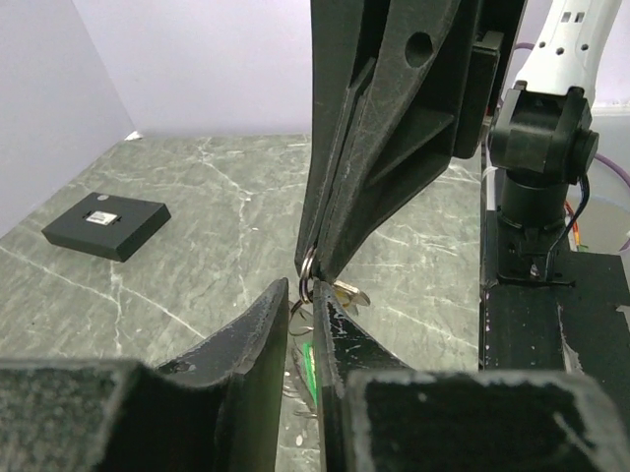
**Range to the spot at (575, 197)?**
49.2 cm.

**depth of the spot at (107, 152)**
84.1 cm.

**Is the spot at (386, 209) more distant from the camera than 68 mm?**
Yes.

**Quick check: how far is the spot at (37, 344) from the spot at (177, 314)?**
16.3 cm.

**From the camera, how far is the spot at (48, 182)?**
74.0 cm.

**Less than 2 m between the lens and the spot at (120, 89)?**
Yes.

